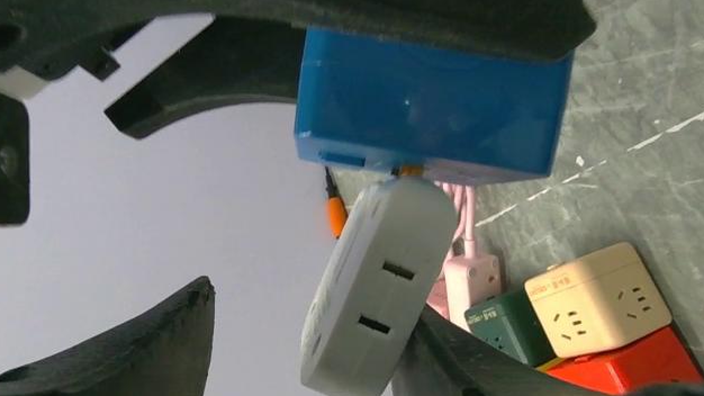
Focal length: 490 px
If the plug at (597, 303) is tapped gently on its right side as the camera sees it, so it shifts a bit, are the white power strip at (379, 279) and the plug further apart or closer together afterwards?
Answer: Closer together.
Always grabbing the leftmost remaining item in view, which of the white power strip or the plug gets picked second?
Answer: The plug.
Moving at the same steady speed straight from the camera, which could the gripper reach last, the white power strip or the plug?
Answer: The plug.
